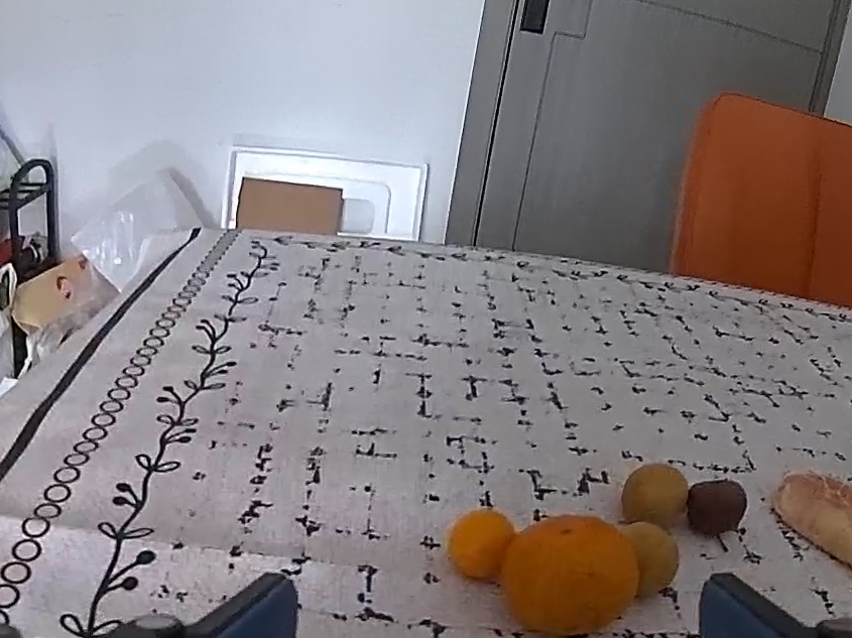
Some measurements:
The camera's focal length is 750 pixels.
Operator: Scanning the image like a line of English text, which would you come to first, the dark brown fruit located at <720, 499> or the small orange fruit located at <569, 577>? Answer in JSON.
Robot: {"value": "the small orange fruit"}
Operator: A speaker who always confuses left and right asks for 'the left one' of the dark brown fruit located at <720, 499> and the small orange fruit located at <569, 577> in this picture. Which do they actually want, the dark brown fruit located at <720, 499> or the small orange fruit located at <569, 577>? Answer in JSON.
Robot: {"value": "the dark brown fruit"}
